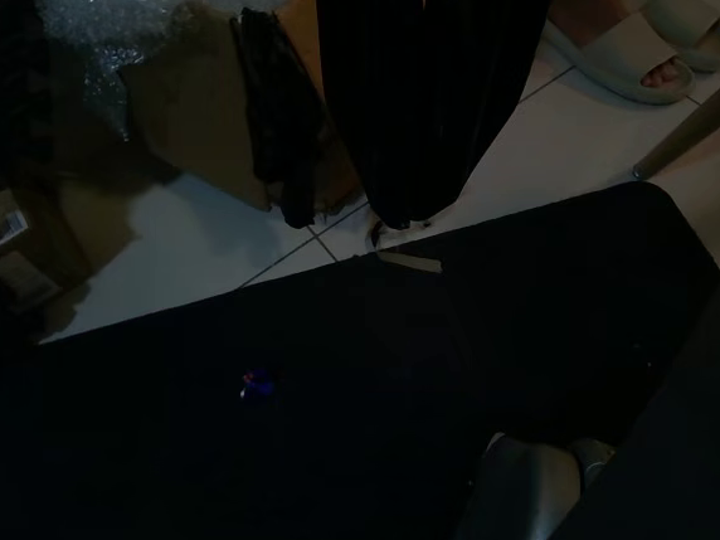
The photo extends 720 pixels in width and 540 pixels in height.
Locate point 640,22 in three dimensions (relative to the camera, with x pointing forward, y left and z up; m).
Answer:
(0.912, -0.518, 0.458)

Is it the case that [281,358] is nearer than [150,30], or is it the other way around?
[150,30]

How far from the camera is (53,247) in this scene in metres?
0.68

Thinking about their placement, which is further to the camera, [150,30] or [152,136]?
[152,136]

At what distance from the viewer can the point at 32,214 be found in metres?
0.66

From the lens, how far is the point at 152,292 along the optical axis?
2.415 feet

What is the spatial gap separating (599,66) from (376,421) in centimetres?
76.8

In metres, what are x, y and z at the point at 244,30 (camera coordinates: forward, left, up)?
(0.452, 0.104, 0.216)

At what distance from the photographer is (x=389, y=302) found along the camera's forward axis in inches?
28.17

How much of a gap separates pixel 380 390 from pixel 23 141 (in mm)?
537

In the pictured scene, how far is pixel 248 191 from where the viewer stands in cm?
69.3

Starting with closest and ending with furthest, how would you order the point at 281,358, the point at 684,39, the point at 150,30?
the point at 150,30 → the point at 281,358 → the point at 684,39

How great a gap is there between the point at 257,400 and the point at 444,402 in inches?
9.63

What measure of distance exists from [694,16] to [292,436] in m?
1.03

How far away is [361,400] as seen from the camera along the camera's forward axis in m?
0.65

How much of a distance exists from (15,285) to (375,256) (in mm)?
486

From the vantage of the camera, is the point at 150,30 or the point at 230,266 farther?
the point at 230,266

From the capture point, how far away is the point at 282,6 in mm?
459

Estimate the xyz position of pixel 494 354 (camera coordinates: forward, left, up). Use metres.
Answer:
(0.677, -0.183, -0.115)

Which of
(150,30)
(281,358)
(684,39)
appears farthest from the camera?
(684,39)

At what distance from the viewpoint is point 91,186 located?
83.3 centimetres

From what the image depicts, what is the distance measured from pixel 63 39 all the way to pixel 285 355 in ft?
1.46

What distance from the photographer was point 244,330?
0.70 metres
